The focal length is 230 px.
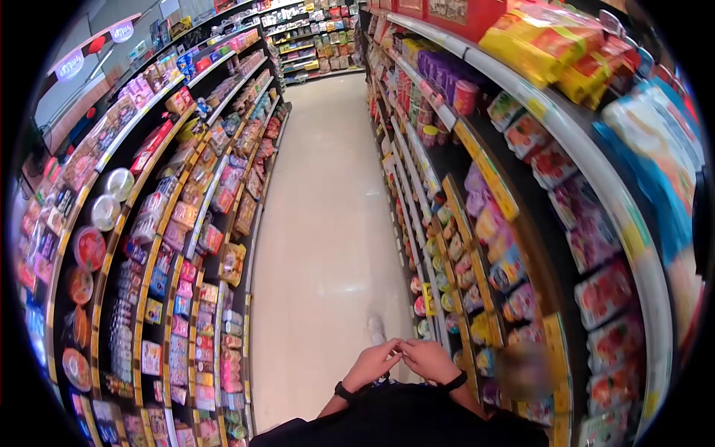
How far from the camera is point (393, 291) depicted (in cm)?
167.1

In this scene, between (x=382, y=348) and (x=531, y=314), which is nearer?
(x=531, y=314)

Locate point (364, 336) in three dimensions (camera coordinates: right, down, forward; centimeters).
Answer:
(1.4, 79.3, 148.1)

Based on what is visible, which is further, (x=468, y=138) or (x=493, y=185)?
(x=468, y=138)

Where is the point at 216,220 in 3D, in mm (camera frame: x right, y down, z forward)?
(-1170, -32, 1556)

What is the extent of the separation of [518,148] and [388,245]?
1.49 m

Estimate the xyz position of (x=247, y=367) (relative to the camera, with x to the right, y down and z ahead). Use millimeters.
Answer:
(-861, 1063, 1293)

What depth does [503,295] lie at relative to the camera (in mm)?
470

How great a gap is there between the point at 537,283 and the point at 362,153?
222.2cm

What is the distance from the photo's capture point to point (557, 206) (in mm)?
316

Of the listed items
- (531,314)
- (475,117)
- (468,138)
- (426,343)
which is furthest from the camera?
(475,117)

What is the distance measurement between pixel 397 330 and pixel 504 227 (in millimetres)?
1206

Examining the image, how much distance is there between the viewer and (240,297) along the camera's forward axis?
157.5 centimetres

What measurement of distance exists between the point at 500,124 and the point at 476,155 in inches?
5.06

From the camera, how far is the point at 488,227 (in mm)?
523

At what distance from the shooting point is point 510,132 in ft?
1.41

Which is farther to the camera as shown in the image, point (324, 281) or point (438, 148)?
point (324, 281)

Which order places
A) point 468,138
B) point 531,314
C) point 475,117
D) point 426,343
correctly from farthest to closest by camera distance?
1. point 475,117
2. point 468,138
3. point 426,343
4. point 531,314

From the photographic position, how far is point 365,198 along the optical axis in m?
2.03

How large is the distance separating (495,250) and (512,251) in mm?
81

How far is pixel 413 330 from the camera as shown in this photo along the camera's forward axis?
4.497ft

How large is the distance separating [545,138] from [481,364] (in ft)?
2.15

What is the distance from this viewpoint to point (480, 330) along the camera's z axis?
1.897 feet
